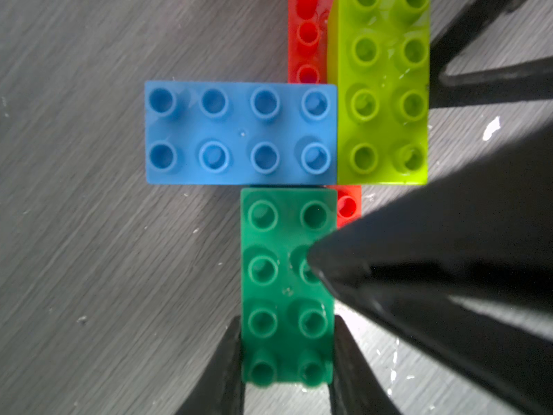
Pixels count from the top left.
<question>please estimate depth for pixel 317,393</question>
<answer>121 mm.</answer>
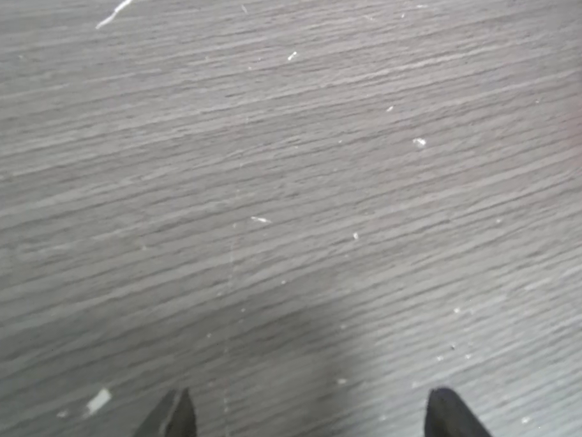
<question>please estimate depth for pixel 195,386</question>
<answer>120 mm.</answer>
